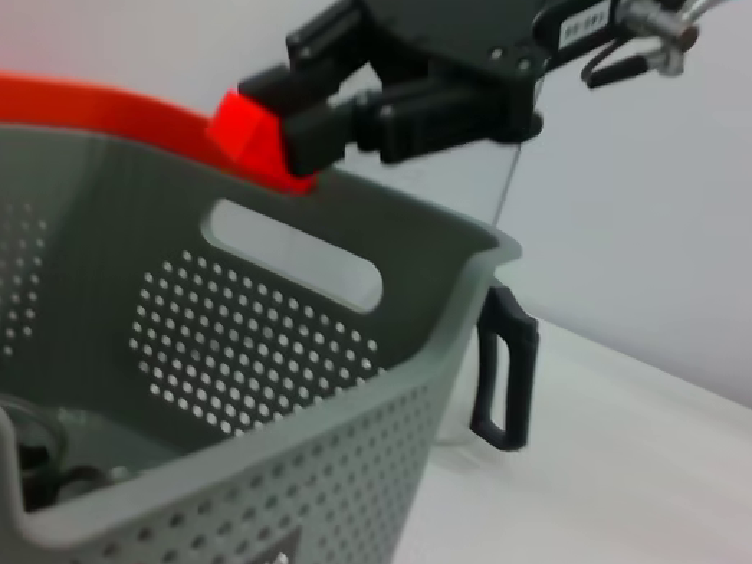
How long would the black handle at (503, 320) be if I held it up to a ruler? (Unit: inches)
4.2 in.
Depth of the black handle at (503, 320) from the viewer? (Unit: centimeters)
57.2 cm.
